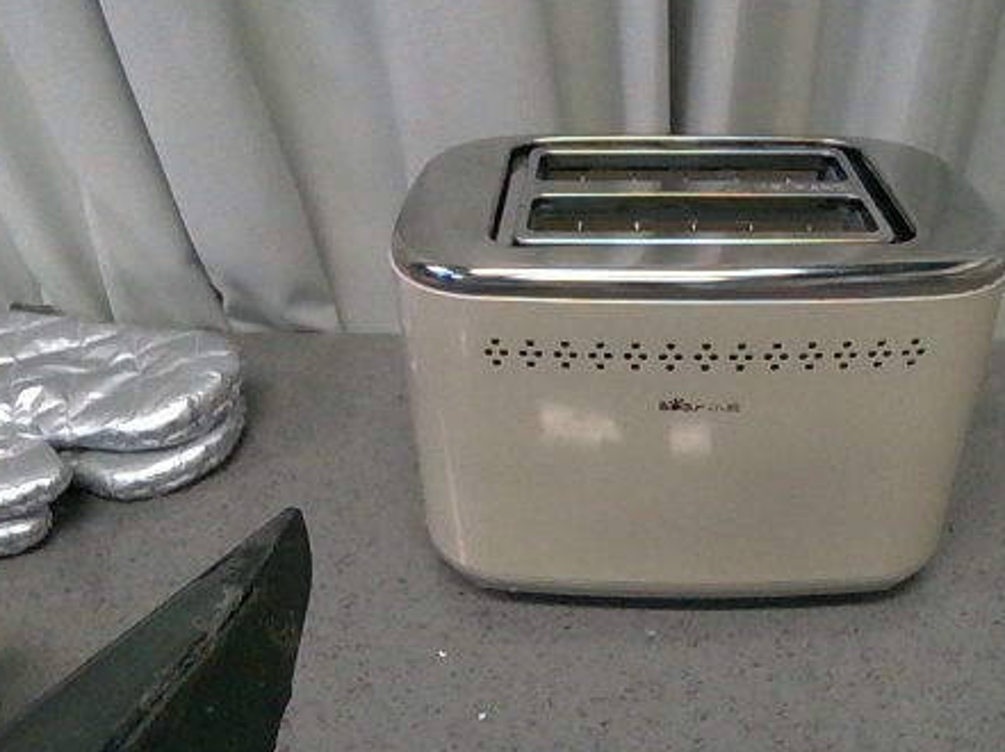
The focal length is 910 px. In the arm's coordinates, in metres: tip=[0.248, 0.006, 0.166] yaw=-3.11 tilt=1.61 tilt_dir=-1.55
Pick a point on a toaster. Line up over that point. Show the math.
Toaster: at (700, 386)
Spot straight below the gripper: below the picture
Gap right in the picture ≈ 0.031 m
Gap up in the picture ≈ 0.227 m
Picture right, in the arm's axes = (cos(yaw), sin(yaw)) = (cos(-3.11), sin(-3.11)) = (-1.000, -0.032)
Picture up, in the arm's axes = (-sin(yaw), cos(yaw)) = (0.032, -1.000)
Move = gap right × picture right + gap up × picture up = 0.031 × (-1.000, -0.032) + 0.227 × (0.032, -1.000) = (-0.024, -0.228) m
New position = tip + move = (0.248, 0.006) + (-0.024, -0.228) = (0.224, -0.222) m
Distance to move = √((-0.024)² + (-0.228)²) = 0.229 m
Lined up already (within 0.02 m)? 0.229 ≥ 0.02, so no
